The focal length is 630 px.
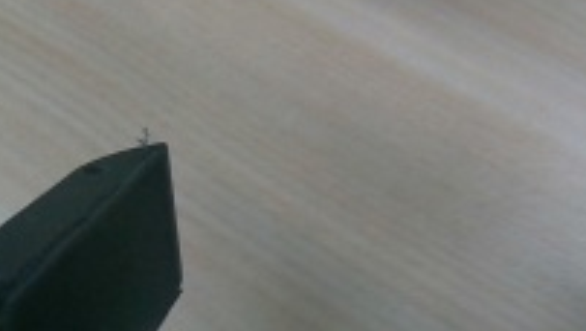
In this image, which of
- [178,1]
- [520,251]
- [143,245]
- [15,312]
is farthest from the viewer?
[178,1]

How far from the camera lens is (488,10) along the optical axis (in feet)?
0.469

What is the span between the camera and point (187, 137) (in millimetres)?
140

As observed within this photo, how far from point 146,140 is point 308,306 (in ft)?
0.166

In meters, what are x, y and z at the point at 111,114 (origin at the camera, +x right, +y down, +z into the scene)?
(-0.038, -0.011, 0.146)

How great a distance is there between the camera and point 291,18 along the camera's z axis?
0.150 m

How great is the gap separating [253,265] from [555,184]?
6.2 cm

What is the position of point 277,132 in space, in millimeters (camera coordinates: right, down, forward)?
(-3, -7, 137)

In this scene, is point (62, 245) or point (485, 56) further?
point (485, 56)

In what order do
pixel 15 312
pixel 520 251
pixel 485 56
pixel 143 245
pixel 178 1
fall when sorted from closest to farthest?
pixel 15 312, pixel 143 245, pixel 520 251, pixel 485 56, pixel 178 1

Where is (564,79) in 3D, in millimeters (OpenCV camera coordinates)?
(60, -19, 132)

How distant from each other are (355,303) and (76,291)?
2.38 inches

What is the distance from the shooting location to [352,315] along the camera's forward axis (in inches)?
4.64

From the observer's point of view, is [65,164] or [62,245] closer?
[62,245]

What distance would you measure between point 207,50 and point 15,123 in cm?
4.3

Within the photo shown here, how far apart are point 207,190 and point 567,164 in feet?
0.243

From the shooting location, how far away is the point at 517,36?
5.45 inches

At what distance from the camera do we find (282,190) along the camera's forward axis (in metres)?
0.131

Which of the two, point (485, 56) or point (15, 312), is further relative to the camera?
point (485, 56)

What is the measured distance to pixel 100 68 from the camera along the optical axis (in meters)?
0.152

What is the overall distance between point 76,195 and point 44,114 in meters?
0.080

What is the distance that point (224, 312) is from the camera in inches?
4.81

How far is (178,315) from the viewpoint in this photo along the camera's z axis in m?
0.124
